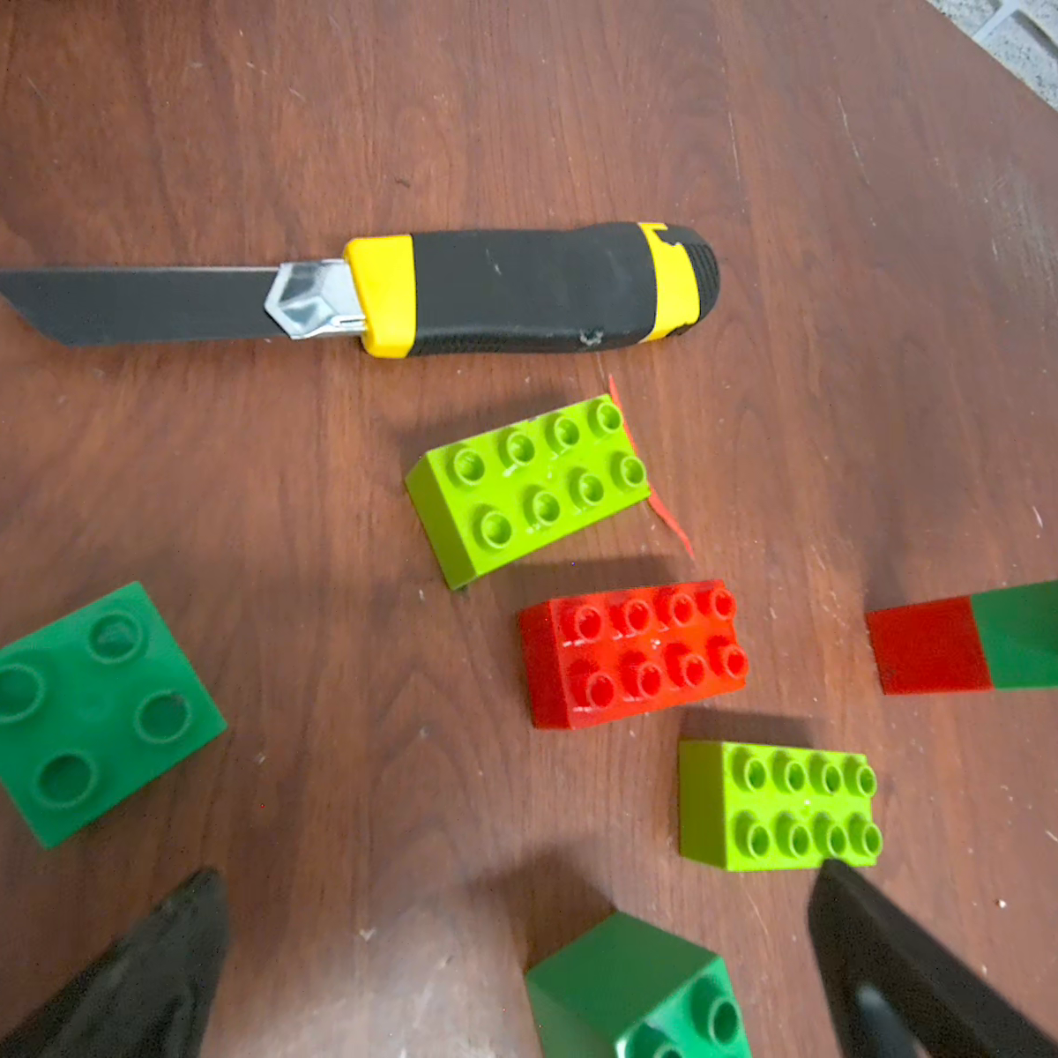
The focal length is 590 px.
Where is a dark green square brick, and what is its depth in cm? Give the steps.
Pixel: (637, 989)
Opposite edges: (526, 984), (732, 984)
Size in pixels = 732 - 526 = 206 px
Physical size ≈ 4.7 cm
Depth = focal length * physical size / size in pixels = 590 * 4.7 / 206 = 13.5 cm
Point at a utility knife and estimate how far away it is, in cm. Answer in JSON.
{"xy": [517, 288], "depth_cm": 17.3}
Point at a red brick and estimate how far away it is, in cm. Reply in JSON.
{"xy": [637, 654], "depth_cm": 15.9}
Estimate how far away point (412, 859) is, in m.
0.140
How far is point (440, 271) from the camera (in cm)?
16.1
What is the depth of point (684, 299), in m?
0.205
